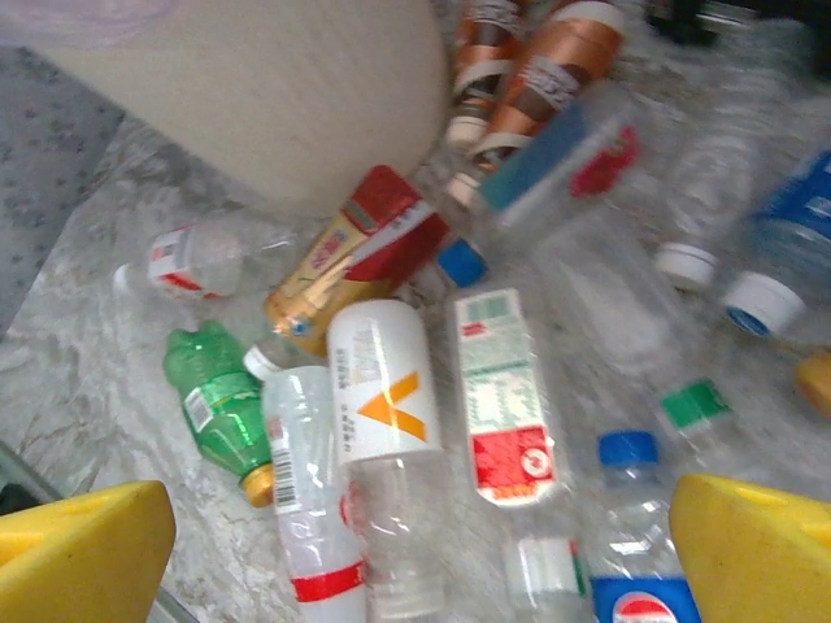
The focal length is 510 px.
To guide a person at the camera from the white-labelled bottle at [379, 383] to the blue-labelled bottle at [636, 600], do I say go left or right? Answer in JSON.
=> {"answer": "right"}
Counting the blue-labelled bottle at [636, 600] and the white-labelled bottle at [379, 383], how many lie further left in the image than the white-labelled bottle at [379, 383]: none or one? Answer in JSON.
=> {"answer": "none"}
